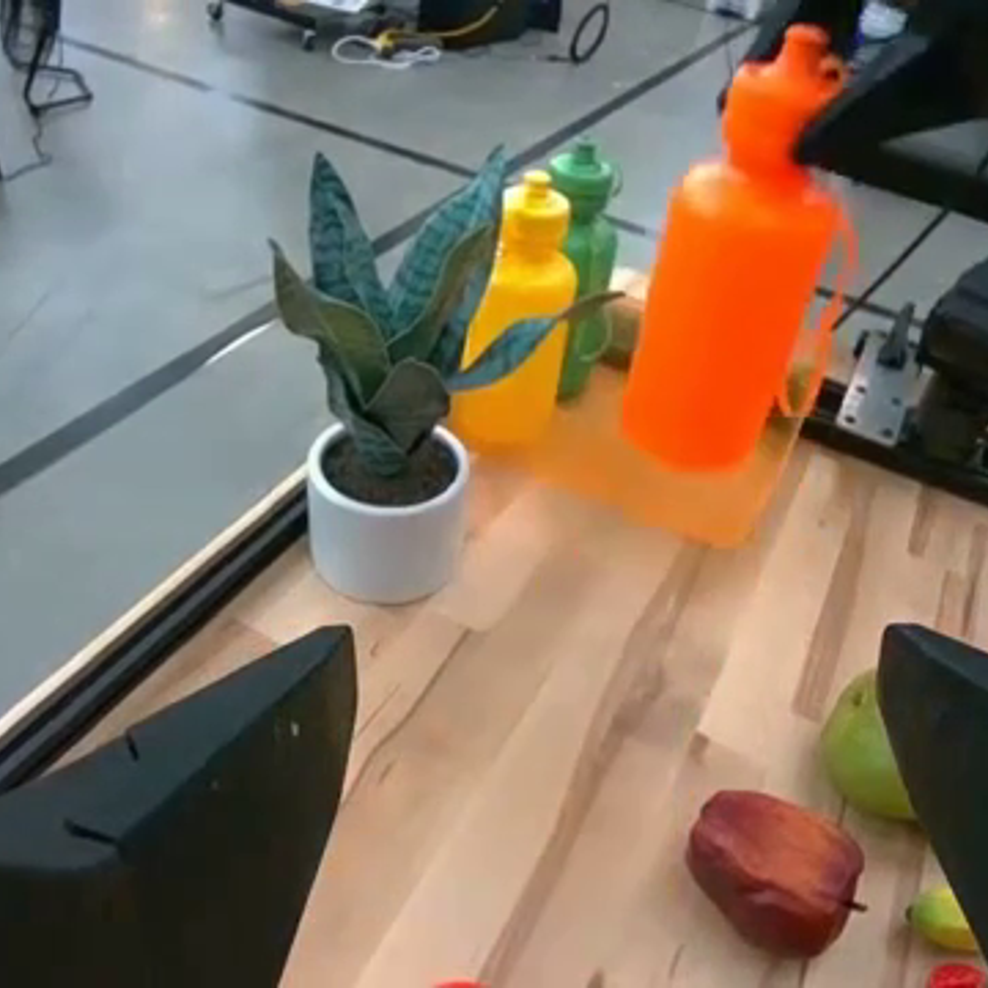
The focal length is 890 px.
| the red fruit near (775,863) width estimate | 0.072 metres |
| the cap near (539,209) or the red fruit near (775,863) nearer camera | The red fruit |
